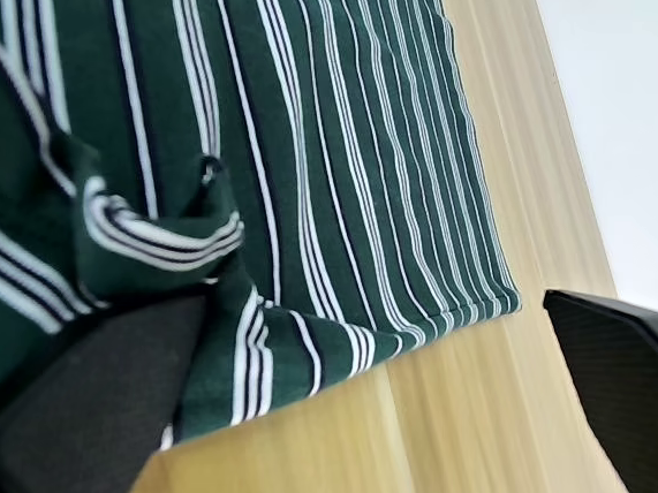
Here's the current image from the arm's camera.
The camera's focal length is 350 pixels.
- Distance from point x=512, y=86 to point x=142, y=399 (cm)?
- around 50.8 centimeters
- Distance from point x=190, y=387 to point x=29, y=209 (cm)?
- around 5.9 centimeters
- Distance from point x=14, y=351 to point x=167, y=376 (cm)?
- around 4.2 centimeters
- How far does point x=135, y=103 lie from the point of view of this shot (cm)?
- around 11.3 centimeters
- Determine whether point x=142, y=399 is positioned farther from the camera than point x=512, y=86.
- no
